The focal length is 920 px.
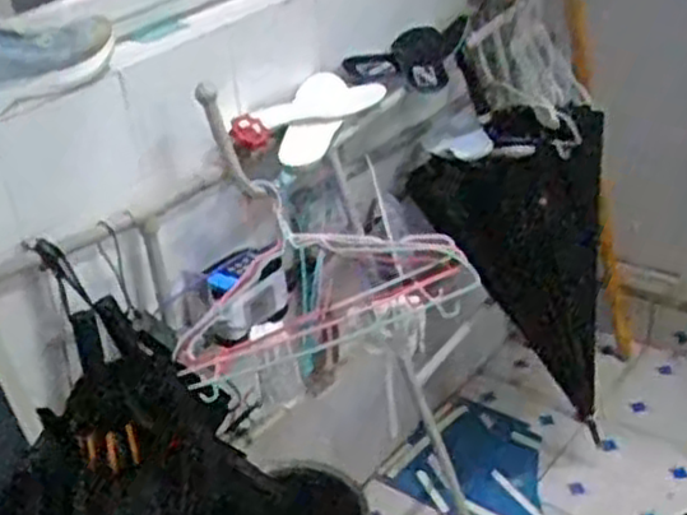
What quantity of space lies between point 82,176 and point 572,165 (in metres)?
0.808

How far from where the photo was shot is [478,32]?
5.435 ft

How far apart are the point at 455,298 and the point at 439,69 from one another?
0.449 m

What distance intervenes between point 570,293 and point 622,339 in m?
0.320

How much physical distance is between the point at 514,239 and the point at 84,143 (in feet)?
2.864

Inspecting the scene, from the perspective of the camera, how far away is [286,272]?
141.7 cm

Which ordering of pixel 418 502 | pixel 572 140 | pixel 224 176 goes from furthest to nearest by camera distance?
pixel 418 502 > pixel 572 140 > pixel 224 176

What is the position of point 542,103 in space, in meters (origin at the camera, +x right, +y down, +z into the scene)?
(0.354, -0.273, 1.656)

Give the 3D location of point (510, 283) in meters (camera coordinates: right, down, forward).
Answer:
(0.338, 0.053, 1.875)

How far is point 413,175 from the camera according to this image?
64.07 inches

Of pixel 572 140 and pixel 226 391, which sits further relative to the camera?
pixel 572 140

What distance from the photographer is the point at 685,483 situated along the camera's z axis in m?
1.854

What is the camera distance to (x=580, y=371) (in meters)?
2.026

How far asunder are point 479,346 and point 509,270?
24.3 centimetres

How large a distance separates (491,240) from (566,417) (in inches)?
21.27

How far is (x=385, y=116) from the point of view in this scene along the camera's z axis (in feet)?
4.989

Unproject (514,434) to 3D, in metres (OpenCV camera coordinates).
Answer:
(0.386, 0.399, 2.080)

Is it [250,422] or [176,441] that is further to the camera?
[250,422]

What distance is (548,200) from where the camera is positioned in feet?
5.398

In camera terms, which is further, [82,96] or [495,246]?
[495,246]

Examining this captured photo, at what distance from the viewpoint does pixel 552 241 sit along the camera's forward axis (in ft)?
5.808

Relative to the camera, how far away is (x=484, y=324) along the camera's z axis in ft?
6.429

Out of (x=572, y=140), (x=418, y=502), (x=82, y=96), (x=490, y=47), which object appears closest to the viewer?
(x=82, y=96)
